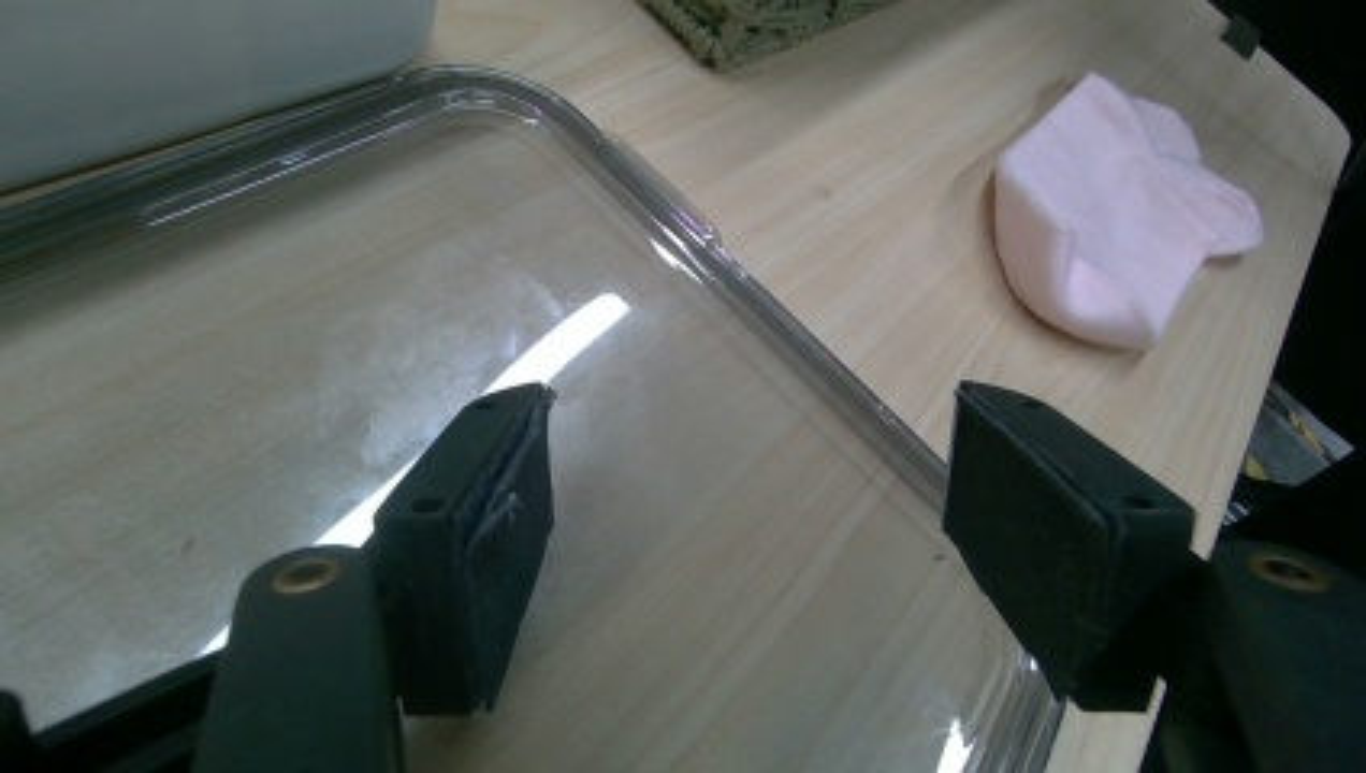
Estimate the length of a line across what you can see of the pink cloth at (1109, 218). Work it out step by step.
Actual size ≈ 7.6 cm
Opposite edges: (1029, 134), (1181, 292)
Apparent size = sqrt((1181 - 1029)^2 + (292 - 134)^2) = 219 px
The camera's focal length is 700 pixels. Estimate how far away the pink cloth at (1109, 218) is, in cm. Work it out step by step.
Depth = focal length * actual size / apparent size = 700 * 7.6 / 219 = 24.3 cm
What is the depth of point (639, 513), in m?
0.137
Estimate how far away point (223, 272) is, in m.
0.128
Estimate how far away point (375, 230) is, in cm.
14.4
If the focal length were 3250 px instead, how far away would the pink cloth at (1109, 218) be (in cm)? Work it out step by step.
Depth = focal length * actual size / apparent size = 3250 * 7.6 / 219 = 112.8 cm
